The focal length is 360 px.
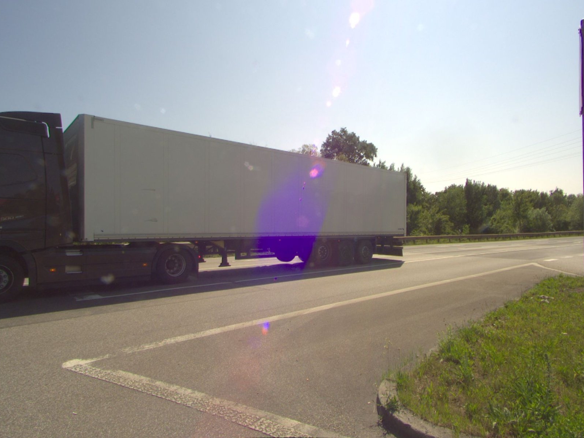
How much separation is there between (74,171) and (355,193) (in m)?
9.86

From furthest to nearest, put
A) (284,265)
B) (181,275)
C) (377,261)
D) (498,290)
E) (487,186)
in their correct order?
(487,186), (377,261), (284,265), (181,275), (498,290)

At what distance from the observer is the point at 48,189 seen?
7.72 metres

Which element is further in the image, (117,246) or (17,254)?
(117,246)

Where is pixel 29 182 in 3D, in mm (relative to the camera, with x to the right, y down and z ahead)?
(-5509, -742, 7465)

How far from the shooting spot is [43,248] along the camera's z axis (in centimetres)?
801

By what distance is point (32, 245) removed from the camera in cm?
748

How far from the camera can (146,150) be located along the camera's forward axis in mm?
9145

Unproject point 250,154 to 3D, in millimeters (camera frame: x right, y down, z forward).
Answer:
(-1288, -1921, 11241)

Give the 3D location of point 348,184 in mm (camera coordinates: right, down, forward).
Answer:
(2251, -1309, 14321)

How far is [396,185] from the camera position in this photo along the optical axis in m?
16.6

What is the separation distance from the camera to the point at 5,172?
7.23m

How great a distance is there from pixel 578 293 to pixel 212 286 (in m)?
8.40

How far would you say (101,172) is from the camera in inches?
332

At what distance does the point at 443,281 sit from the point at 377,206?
5.71m

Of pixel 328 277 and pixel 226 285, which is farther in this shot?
pixel 328 277

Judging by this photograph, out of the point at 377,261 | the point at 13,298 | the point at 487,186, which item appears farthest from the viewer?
the point at 487,186

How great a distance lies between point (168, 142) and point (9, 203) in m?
3.76

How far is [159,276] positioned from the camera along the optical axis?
30.9ft

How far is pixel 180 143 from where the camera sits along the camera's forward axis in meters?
9.75

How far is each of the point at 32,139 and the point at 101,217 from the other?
6.73 feet

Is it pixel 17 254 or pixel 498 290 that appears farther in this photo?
pixel 498 290

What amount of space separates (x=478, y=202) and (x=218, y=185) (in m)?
67.0
